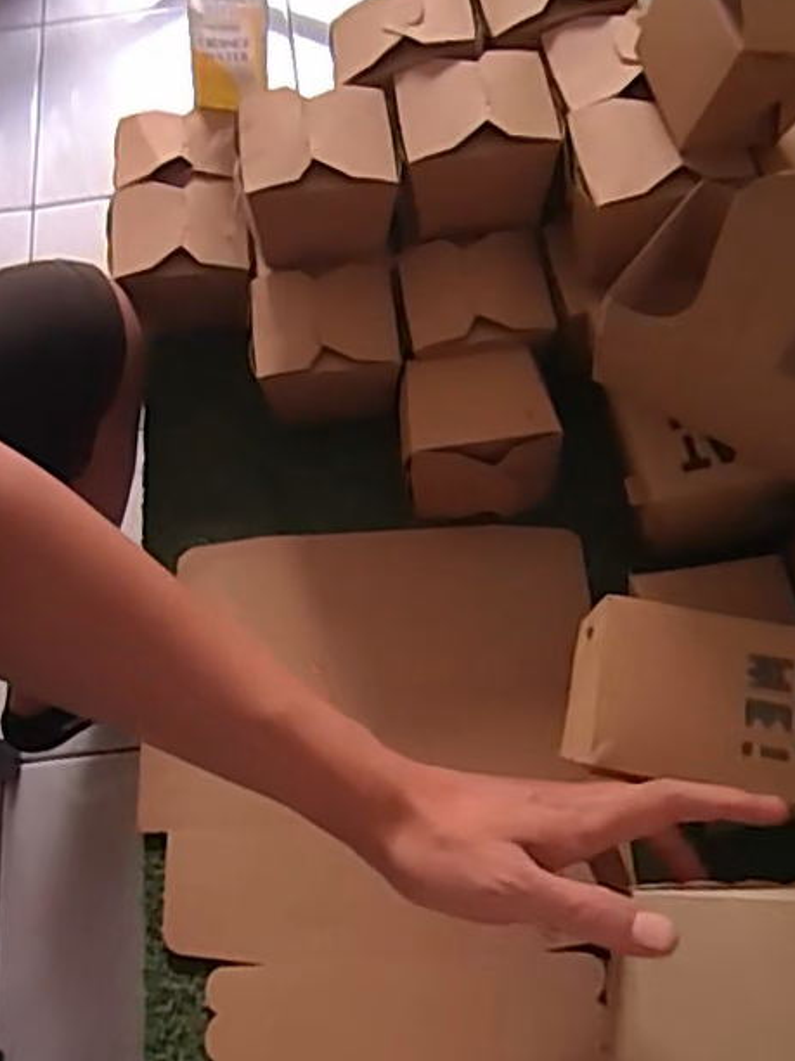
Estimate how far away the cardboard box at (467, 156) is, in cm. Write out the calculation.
Edge pixels: (484, 51), (484, 236)
True size ≈ 12.3 cm
Apparent size = 236 − 51 = 185 px
Focal length ≈ 990 px
Distance from the camera = focal length × true size ÷ apparent size = 990 × 12.3 ÷ 185 = 65.8 cm
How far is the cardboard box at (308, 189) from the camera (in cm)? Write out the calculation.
Edge pixels: (319, 93), (318, 270)
True size ≈ 11.8 cm
Apparent size = √((319 − 318)² + (270 − 93)²) = 177 px
Distance from the camera = focal length × true size ÷ apparent size = 990 × 11.8 ÷ 177 = 66.0 cm
